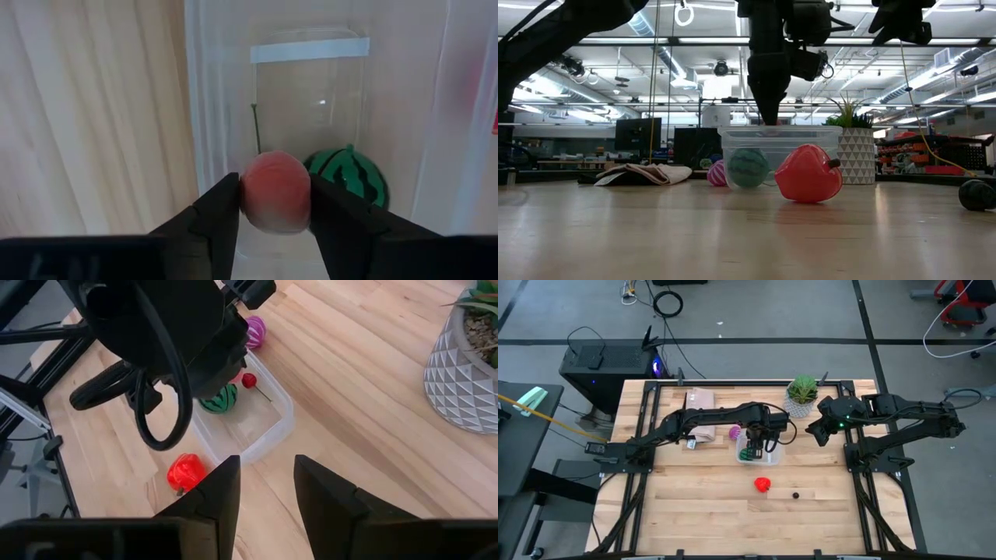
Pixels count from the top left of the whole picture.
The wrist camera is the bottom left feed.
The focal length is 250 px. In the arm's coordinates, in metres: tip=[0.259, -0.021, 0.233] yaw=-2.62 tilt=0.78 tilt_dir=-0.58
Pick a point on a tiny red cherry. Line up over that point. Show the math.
Tiny red cherry: pixel (249, 380)
Spot straight below the gripper: (334, 492)
Gap right in the picture ≈ -0.109 m
Gap up in the picture ≈ 0.171 m
Picture right, in the arm's axes = (cos(yaw), sin(yaw)) = (cos(-2.62), sin(-2.62)) = (-0.867, -0.498)
Picture up, in the arm's axes = (-sin(yaw), cos(yaw)) = (0.498, -0.867)
Move = gap right × picture right + gap up × picture up = -0.109 × (-0.867, -0.498) + 0.171 × (0.498, -0.867) = (0.180, -0.094) m
New position = tip + move = (0.259, -0.021) + (0.180, -0.094) = (0.439, -0.115) m
Length of the move = √(0.180² + (-0.094)²) = 0.203 m
Lined up already (within 0.02 m)? 0.203 ≥ 0.02, so no
